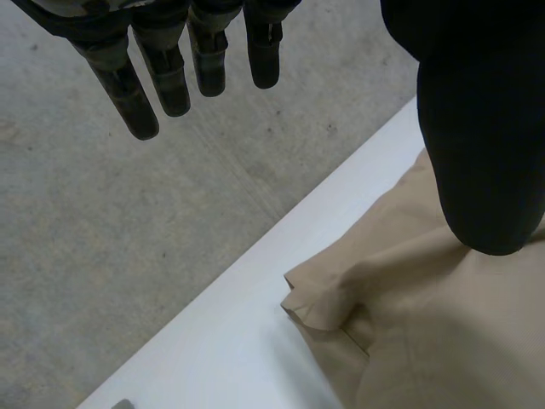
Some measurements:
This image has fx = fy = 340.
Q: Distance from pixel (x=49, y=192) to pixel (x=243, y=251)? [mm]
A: 349 millimeters
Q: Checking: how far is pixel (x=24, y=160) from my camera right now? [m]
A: 0.533 meters
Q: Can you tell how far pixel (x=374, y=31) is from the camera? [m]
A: 0.726 meters
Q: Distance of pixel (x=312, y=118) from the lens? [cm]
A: 69.1 centimeters
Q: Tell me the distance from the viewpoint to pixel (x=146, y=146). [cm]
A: 59.2 centimeters
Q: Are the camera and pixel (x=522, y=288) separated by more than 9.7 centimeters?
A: Yes
